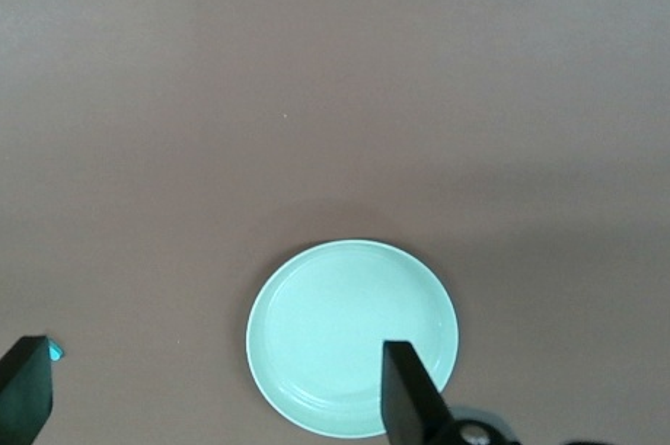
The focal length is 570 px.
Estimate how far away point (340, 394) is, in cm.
55.4
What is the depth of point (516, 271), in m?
0.538
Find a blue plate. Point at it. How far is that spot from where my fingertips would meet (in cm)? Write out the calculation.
Where the fingertips would meet: at (221, 352), depth ≈ 16.4 cm
Blue plate: at (347, 297), depth ≈ 54.3 cm
Forward = object depth - fingertip depth = 54.3 - 16.4 = 37.9 cm
Right of the fingertips ≈ 9.7 cm
Down from the fingertips ≈ 8.5 cm
Total distance = sqrt(forward^2 + right^2 + down^2) = sqrt(37.9^2 + 9.7^2 + 8.5^2) = 40.0 cm
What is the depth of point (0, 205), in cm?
54.1
